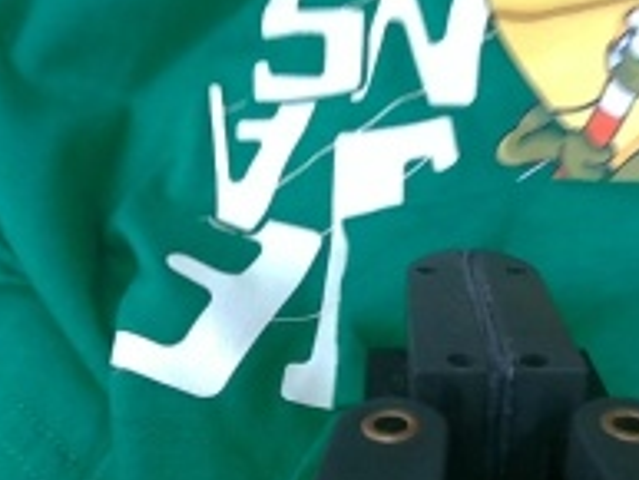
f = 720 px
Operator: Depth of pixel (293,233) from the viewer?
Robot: Its depth is about 154 mm.
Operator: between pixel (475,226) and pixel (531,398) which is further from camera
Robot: Pixel (475,226) is further away.
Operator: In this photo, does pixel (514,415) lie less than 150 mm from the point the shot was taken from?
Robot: Yes
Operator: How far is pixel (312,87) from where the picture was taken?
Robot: Estimated at 173 mm.
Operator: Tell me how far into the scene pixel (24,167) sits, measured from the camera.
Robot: Depth: 161 mm.
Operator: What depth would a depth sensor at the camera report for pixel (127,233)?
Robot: Its depth is about 160 mm.
